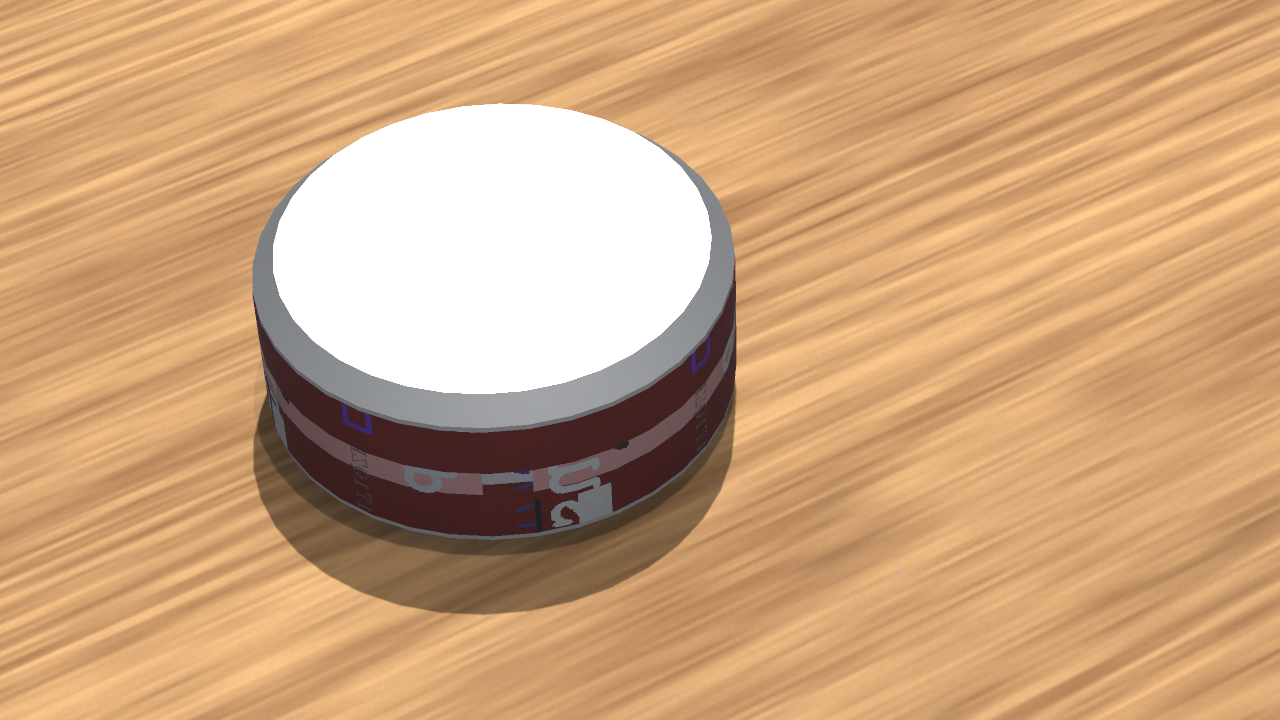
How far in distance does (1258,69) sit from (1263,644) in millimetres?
155

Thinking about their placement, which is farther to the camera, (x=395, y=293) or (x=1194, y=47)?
(x=1194, y=47)

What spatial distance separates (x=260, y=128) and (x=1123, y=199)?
0.171 m

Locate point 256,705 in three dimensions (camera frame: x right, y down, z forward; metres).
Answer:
(-0.064, 0.057, 0.538)

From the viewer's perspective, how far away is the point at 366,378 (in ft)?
1.788

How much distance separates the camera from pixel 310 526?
56.8 centimetres

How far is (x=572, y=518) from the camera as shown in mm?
558

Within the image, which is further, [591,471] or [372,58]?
[372,58]

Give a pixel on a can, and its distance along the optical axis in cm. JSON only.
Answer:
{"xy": [497, 321], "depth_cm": 55.3}

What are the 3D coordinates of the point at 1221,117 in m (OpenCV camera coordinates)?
(0.115, -0.048, 0.643)

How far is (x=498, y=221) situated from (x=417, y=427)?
0.048 metres

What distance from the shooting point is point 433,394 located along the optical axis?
54.1cm

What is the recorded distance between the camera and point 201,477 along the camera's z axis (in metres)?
0.578

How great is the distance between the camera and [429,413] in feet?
1.776

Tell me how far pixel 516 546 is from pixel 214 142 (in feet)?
0.423

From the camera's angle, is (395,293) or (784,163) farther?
(784,163)

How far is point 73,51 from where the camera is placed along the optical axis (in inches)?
26.33

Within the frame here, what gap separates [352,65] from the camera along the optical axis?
2.175 ft
